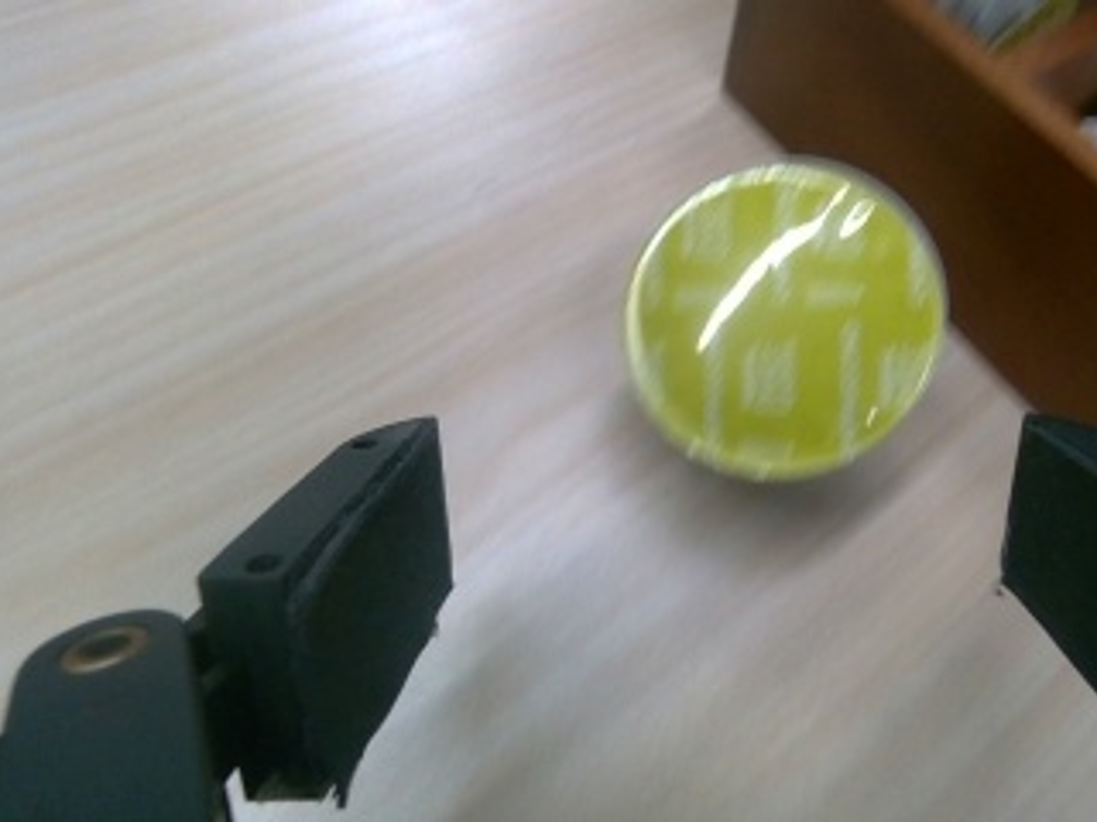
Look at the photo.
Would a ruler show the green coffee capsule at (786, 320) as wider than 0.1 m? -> no
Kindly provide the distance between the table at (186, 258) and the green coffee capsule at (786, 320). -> approx. 13.1 cm
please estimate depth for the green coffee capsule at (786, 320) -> approx. 12.7 cm
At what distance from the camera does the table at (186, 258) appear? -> approx. 16.1 cm
